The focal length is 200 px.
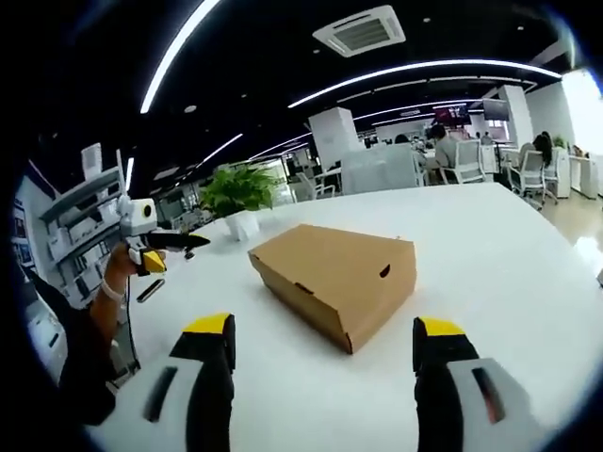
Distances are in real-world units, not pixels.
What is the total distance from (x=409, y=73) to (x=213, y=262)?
4.932m

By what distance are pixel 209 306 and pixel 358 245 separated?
14.86 inches

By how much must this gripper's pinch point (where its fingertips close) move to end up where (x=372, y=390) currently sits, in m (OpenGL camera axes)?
(0.051, -0.124, -0.033)

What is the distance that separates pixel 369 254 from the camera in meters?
0.266

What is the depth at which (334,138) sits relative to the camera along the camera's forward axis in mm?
4886

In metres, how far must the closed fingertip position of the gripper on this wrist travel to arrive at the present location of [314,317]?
0.145

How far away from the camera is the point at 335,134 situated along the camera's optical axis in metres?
4.827

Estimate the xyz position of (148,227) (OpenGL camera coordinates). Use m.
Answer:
(-0.327, 0.005, -0.280)

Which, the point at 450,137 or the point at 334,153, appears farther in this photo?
the point at 334,153

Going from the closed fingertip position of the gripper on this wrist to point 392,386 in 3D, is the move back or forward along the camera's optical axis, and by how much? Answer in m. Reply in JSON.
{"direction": "forward", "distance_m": 0.029}

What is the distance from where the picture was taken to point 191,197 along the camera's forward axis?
511.3 centimetres

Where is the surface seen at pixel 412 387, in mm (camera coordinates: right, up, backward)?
(104, -172, -146)

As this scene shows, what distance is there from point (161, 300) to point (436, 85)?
623.0 centimetres

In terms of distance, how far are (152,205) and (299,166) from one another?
211.47 inches

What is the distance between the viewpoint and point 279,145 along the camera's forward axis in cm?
520.0

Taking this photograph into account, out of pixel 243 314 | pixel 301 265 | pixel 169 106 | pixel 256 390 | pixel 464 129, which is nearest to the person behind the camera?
pixel 256 390

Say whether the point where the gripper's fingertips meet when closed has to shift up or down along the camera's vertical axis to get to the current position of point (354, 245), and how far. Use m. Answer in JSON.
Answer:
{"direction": "up", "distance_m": 0.031}

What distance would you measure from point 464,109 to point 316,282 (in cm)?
344.9

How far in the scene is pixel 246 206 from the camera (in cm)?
78.9

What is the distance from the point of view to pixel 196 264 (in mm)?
724

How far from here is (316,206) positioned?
1069 mm

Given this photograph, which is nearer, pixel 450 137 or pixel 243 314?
pixel 243 314

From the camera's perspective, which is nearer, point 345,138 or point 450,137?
point 450,137

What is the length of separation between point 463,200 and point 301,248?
63.0 centimetres

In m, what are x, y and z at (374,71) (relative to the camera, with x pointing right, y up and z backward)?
(1.086, 3.008, -2.721)

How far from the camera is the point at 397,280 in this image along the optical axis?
0.243 metres

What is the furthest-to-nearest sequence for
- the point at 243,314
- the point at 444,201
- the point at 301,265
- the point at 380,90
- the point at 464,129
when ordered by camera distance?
the point at 380,90, the point at 464,129, the point at 444,201, the point at 243,314, the point at 301,265
